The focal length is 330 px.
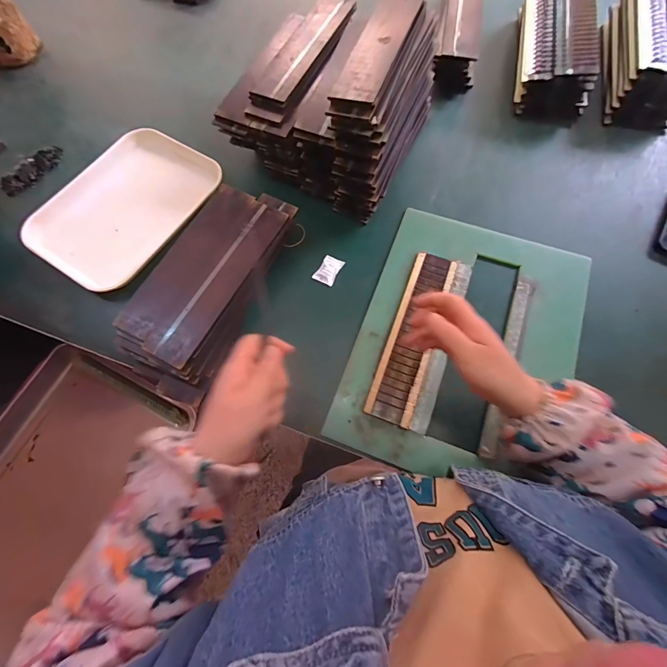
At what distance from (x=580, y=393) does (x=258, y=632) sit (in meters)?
0.324

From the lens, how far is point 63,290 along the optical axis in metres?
0.503

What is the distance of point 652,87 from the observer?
0.542 meters

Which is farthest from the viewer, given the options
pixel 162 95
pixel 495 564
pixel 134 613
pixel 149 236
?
pixel 162 95

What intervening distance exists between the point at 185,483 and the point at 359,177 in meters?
0.441

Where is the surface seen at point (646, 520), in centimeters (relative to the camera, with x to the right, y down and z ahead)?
(26.1, 15.6, 27.1)

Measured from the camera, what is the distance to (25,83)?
2.205 feet

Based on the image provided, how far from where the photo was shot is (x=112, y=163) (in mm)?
582

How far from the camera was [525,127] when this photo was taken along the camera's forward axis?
59.6 cm

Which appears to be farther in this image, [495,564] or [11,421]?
[11,421]

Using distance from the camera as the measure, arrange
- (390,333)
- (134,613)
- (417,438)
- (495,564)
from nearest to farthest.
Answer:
(495,564) < (134,613) < (417,438) < (390,333)

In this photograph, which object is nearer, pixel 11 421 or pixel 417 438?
pixel 417 438

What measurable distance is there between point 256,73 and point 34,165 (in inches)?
17.34

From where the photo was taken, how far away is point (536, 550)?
0.703 ft

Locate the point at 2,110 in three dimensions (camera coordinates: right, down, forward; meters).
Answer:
(-0.658, -0.444, 0.647)

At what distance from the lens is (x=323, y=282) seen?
1.692 ft

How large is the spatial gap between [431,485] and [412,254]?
34.8 cm

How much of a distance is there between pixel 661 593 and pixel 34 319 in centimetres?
74.7

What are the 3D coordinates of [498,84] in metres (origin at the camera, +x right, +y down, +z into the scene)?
(0.321, -0.487, 0.635)

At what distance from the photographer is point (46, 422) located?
2.363 feet

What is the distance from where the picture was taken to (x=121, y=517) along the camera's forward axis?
26.5 cm

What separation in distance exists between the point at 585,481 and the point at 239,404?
334 mm

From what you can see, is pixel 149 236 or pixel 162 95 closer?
pixel 149 236
